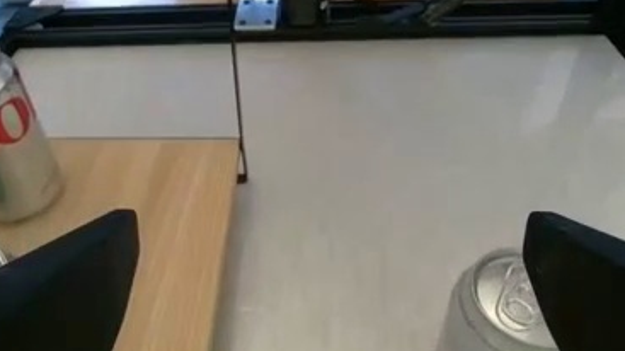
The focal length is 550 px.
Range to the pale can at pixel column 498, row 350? It's about 25.3 centimetres away.
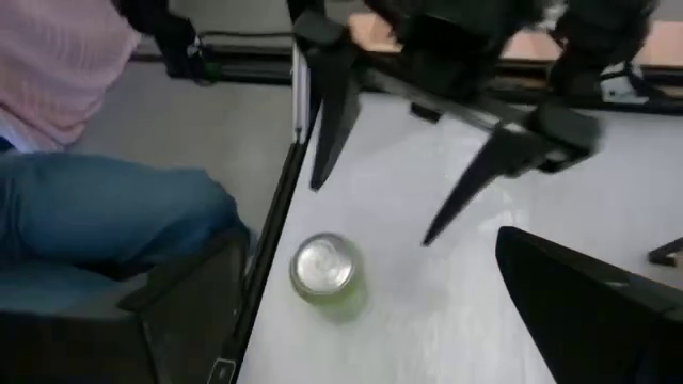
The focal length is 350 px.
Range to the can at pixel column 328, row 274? It's about 29.0 centimetres away.
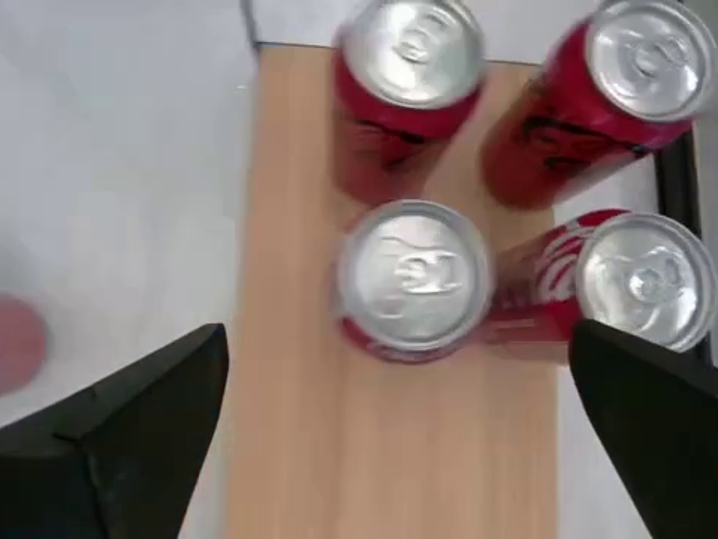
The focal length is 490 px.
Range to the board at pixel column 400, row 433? It's about 28.4 centimetres away.
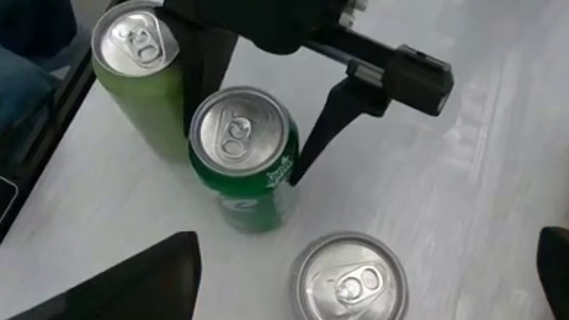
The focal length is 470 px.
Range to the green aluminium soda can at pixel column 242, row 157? It's about 26.2 centimetres away.
